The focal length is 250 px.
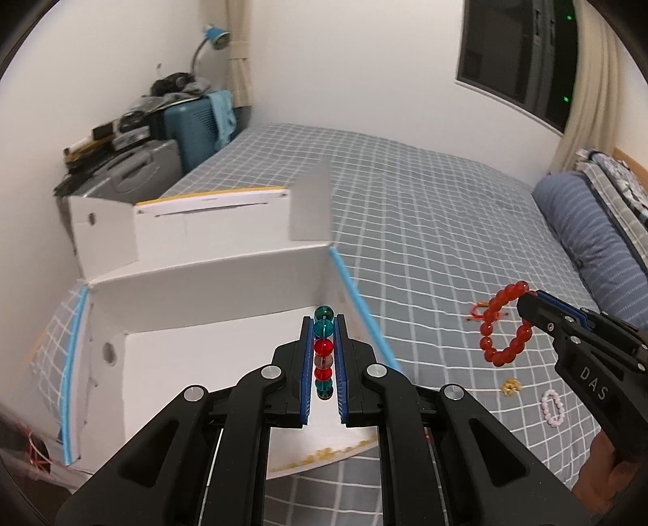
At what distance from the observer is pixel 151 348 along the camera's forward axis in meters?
0.283

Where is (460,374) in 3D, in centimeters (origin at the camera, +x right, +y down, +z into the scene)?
(20.5, 16.1, 30.1)

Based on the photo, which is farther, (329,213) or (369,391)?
(329,213)

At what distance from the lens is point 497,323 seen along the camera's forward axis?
0.375 metres

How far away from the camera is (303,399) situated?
2.65 inches

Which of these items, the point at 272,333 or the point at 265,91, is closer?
the point at 272,333

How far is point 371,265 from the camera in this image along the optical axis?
0.470 m

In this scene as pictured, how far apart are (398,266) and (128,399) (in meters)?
0.514

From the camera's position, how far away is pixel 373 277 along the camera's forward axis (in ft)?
1.446

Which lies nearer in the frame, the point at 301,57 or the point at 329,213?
the point at 329,213

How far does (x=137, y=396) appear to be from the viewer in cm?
22.8

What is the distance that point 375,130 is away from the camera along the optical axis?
102.2 cm

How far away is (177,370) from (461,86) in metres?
1.356

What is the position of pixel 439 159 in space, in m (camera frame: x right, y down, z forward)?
(0.523, -0.473, 0.947)

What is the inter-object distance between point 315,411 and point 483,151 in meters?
1.280

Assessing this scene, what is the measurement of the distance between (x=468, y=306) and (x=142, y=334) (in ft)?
1.830

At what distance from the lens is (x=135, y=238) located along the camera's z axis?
0.397 meters

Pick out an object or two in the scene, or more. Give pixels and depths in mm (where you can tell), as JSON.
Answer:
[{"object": "small gold charm", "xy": [511, 387], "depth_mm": 274}, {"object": "grey checked bed", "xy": [425, 202], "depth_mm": 715}, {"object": "pale pink bead ring", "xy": [553, 407]}, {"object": "multicoloured bead bracelet", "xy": [324, 348]}, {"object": "open white box", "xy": [203, 291], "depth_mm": 286}]
